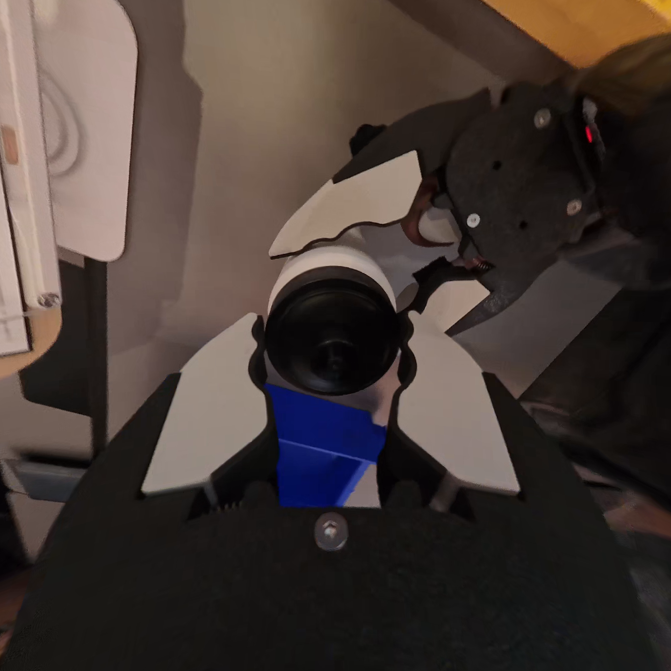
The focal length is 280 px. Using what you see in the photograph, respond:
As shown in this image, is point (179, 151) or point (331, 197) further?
point (179, 151)

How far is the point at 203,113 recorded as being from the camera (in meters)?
0.259

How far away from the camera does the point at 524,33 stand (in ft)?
0.758

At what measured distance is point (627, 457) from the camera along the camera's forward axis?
1.231 ft

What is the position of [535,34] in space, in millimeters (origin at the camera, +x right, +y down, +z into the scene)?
(160, -241, 226)

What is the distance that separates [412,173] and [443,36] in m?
0.206

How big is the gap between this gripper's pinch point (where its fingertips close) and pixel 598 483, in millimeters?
647

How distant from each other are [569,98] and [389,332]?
11.5 centimetres

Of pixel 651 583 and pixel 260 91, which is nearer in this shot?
pixel 260 91

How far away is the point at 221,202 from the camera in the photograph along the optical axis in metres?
0.296

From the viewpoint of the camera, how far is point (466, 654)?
3.7cm

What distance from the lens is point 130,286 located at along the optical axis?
1.120ft

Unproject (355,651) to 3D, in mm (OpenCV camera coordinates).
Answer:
(3, 42, 37)

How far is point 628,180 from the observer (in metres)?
0.066

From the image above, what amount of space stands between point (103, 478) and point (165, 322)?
1.156ft

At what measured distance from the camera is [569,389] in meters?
0.422

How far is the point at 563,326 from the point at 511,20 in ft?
1.039

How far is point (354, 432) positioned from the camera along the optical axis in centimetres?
38.0

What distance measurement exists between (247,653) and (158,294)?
0.383 m

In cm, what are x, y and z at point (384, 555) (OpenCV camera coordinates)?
(0.8, 3.6, 4.6)

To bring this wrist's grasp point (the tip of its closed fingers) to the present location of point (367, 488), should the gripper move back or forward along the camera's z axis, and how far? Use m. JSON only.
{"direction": "forward", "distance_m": 0.391}

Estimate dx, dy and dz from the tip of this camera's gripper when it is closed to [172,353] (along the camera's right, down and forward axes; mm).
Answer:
(-223, 34, 244)

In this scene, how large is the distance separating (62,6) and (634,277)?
0.599 meters

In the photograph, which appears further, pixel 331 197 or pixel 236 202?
pixel 236 202

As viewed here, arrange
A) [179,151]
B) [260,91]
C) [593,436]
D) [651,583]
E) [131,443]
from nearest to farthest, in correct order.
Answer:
[131,443] < [260,91] < [179,151] < [651,583] < [593,436]

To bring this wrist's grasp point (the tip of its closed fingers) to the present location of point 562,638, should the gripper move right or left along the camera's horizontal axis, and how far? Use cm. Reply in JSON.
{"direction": "right", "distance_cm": 3.2}

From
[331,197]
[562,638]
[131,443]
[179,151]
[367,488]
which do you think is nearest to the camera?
[562,638]
